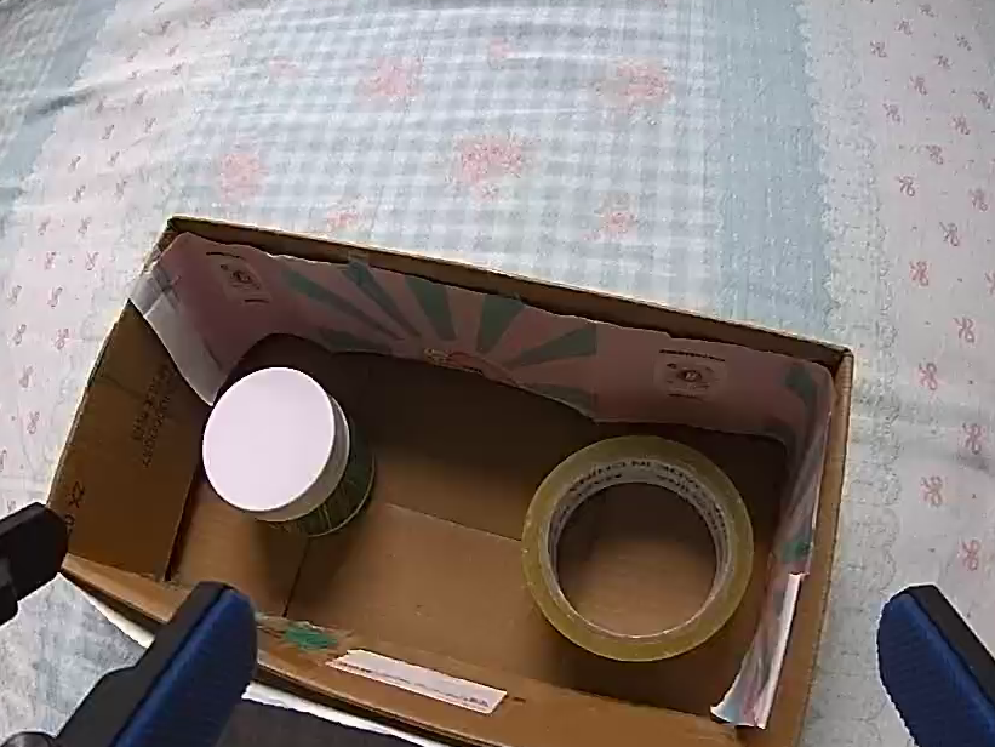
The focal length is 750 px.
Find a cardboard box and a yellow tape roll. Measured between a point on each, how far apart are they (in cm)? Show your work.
Cardboard box: pixel (449, 365), depth ≈ 37.2 cm
Yellow tape roll: pixel (636, 458), depth ≈ 32.0 cm
Gap in the image plane ≈ 9.8 cm
Depth gap = 37.2 - 32.0 = 5.2 cm
Total distance = sqrt(gap in the image plane^2 + depth gap^2) = sqrt(9.8^2 + 5.2^2) = 11.1 cm
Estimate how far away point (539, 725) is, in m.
0.247
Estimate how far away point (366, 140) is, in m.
0.456
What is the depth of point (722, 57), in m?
0.455
